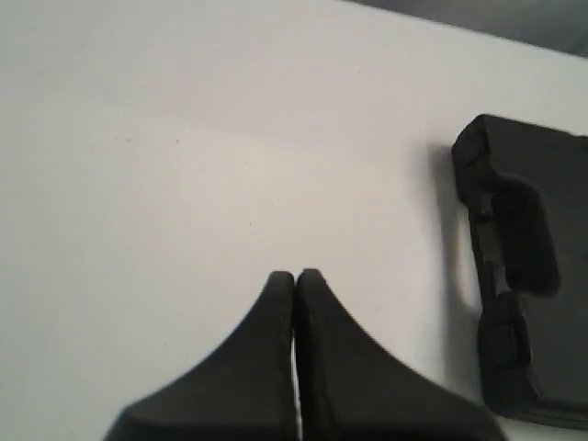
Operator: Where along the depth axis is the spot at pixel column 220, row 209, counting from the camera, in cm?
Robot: Estimated at 38.9 cm.
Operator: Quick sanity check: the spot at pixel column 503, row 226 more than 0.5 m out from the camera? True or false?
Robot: False.
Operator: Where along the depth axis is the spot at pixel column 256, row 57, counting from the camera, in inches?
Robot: Its depth is about 19.8 in.
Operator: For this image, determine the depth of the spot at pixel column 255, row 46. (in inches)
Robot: Close to 20.2 in.
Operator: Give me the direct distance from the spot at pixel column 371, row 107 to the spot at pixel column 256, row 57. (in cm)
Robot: Just about 13.9 cm.
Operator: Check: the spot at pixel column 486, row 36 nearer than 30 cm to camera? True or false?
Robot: False.
